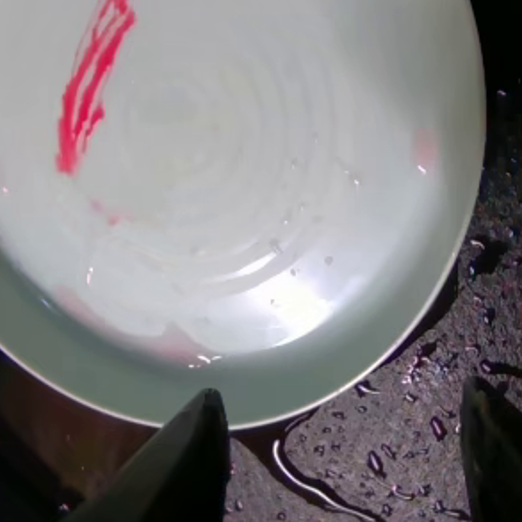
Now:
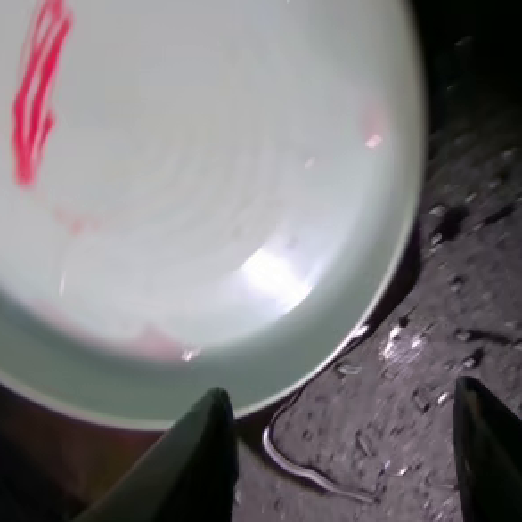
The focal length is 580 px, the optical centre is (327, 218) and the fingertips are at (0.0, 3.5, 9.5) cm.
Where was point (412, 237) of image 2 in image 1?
[454, 267]
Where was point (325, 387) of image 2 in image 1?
[343, 404]
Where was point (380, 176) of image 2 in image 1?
[426, 202]
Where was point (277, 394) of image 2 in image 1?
[300, 408]
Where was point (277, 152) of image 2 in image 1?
[324, 169]
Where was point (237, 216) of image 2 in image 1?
[277, 228]
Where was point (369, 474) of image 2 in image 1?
[377, 494]
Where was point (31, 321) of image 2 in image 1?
[52, 308]
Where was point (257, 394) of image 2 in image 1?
[279, 407]
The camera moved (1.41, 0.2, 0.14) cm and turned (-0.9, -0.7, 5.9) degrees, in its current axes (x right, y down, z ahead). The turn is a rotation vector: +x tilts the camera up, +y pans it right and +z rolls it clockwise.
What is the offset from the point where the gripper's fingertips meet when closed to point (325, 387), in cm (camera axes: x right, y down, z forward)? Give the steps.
Match in image 1: (343, 404)
Lens distortion: small
Corrected for the turn = (343, 404) rotated by (0.9, 0.7, -5.9) degrees = (368, 391)
Disparity in x = 368 − 325 = 43 px
Pixels from centre = 368 − 327 = 41 px
Depth = (focal length × move right − pixels from centre × move ahead) ÷ disparity = (580 × 1.41 − 41 × 0.14) ÷ 43 = (817.8 − 5.74) ÷ 43 = 812.06 ÷ 43 = 18.9 cm
Right of the camera = (x − centre x) × depth ÷ focal length = (325 − 327) × 18.9 ÷ 580 = -0.1 cm
Down from the camera = (y − centre y) × depth ÷ focal length = (387 − 218) × 18.9 ÷ 580 = 5.5 cm
From the fingertips = (right, down, depth) − fingertips = (-0.1, 5.5, 18.9) − (0.0, 3.5, 9.5) = (-0.1, 2.0, 9.4) cm
Between the fingers? no
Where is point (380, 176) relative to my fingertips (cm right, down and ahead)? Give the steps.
Match in image 1: (426, 202)
Lens distortion: small
Corrected for the turn = (426, 202) rotated by (0.9, 0.7, -5.9) degrees = (431, 182)
Disparity in x = 431 − 380 = 51 px
Pixels from centre = 431 − 327 = 104 px
Depth = (focal length × move right − pixels from centre × move ahead) ÷ disparity = (580 × 1.41 − 104 × 0.14) ÷ 51 = (817.8 − 14.56) ÷ 51 = 803.24 ÷ 51 = 15.7 cm
Right of the camera = (x − centre x) × depth ÷ focal length = (380 − 327) × 15.7 ÷ 580 = 1.4 cm
Down from the camera = (y − centre y) × depth ÷ focal length = (176 − 218) × 15.7 ÷ 580 = -1.1 cm
From the fingertips = (right, down, depth) − fingertips = (1.4, -1.1, 15.7) − (0.0, 3.5, 9.5) = (1.4, -4.6, 6.2) cm
Between the fingers? no
